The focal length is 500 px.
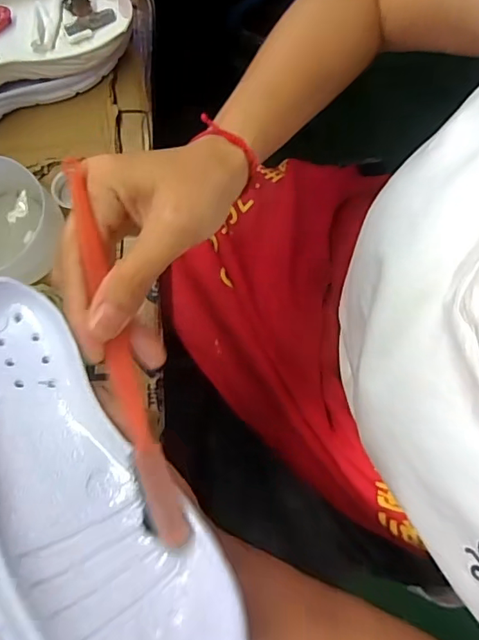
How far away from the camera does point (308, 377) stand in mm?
441

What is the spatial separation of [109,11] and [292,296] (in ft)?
1.032

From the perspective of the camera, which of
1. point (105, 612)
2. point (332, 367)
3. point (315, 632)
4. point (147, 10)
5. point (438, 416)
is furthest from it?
point (147, 10)

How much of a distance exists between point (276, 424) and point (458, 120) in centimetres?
28.7

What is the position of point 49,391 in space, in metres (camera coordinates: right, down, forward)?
(-0.105, 0.037, 0.275)

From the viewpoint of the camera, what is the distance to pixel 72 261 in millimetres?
215

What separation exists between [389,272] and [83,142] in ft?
1.017

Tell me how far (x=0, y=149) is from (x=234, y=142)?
0.279 meters

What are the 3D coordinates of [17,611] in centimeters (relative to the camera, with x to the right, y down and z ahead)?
(-8.4, 10.4, 20.0)

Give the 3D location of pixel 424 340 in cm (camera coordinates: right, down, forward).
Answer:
(9.1, 0.7, 27.4)

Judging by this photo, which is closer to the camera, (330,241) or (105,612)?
(105,612)

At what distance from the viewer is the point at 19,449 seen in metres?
0.251

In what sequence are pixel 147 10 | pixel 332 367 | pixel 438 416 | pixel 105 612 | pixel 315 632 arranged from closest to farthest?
pixel 105 612 → pixel 438 416 → pixel 315 632 → pixel 332 367 → pixel 147 10

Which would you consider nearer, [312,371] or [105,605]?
[105,605]

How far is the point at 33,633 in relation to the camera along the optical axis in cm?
19.6

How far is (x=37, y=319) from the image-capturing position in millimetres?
299

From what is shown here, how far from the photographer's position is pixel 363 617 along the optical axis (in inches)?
13.83

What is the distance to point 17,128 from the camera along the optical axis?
1.386 ft

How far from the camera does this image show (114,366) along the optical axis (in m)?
0.270

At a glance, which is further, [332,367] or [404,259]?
[332,367]

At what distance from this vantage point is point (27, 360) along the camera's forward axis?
28.6cm

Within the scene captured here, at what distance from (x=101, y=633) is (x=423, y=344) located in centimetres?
19.1

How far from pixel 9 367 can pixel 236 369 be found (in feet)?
0.744
